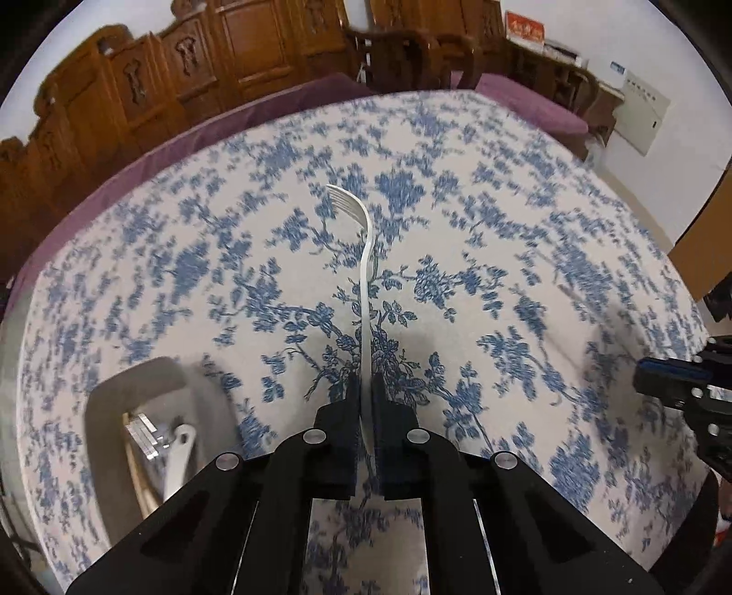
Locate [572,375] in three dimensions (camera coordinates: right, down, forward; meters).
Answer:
(0.164, 0.050, 0.174)

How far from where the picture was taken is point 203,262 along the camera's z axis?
241 millimetres

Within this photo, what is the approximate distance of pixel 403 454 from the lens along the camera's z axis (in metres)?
0.076

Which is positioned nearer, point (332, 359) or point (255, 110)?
point (332, 359)

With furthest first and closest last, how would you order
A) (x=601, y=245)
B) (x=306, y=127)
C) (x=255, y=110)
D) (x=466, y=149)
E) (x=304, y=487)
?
(x=255, y=110) > (x=306, y=127) > (x=466, y=149) > (x=601, y=245) > (x=304, y=487)

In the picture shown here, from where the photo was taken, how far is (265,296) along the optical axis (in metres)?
0.219

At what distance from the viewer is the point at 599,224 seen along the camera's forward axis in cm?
25.1

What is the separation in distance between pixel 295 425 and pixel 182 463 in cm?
8.7

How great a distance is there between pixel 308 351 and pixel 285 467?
132 millimetres

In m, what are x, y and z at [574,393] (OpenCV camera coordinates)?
(0.162, 0.063, 0.167)

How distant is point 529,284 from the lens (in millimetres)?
214

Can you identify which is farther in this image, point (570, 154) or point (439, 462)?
point (570, 154)

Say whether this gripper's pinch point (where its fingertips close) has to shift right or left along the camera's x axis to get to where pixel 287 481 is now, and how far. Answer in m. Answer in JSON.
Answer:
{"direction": "left", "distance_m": 0.020}

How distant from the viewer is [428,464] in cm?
6.9

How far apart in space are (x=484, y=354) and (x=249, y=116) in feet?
2.950

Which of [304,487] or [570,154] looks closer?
[304,487]

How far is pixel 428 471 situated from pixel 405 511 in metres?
0.111

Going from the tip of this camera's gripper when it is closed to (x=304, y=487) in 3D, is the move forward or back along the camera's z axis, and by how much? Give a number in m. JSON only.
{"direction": "back", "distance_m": 0.067}

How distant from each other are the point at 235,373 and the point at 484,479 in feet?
0.591

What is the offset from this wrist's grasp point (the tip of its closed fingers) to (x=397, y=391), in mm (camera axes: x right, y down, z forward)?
(21, 18, 51)

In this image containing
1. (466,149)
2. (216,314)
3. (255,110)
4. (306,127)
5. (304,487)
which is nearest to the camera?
(304,487)

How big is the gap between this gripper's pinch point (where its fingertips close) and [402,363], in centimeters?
6.4

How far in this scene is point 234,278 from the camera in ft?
0.753

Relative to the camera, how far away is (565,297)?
20.6cm

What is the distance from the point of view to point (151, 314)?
8.59 inches

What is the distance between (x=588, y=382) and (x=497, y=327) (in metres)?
0.096

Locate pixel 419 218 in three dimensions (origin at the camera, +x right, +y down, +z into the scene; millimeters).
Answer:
(51, -88, 252)
